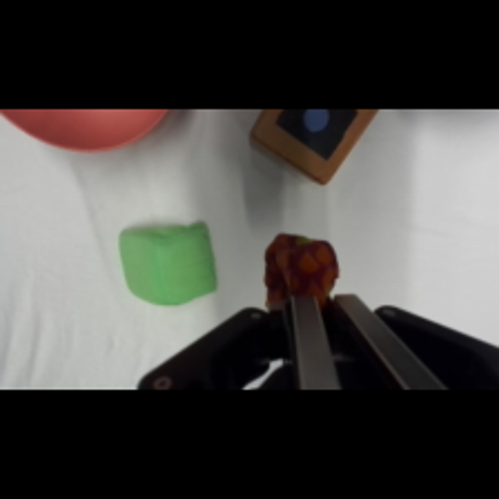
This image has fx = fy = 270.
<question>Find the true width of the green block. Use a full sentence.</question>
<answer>The physical width of the green block comes out to 9.8cm.</answer>
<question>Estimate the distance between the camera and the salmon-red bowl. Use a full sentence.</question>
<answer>The salmon-red bowl lies at roughly 24.8cm from the camera.</answer>
